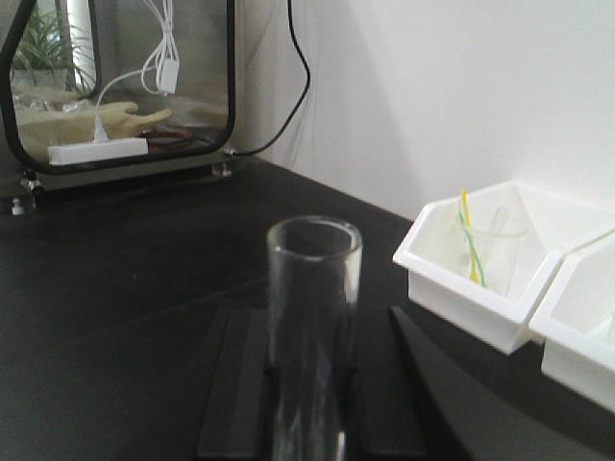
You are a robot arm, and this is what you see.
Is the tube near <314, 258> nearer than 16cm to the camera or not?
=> yes
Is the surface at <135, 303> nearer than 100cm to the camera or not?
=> yes
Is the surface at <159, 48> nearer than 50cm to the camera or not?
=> no
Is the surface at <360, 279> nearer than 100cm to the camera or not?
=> yes
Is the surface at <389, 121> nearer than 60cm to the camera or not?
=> no
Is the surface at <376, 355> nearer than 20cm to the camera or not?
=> yes
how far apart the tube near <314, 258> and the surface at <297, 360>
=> About 2.1cm, straight-line.
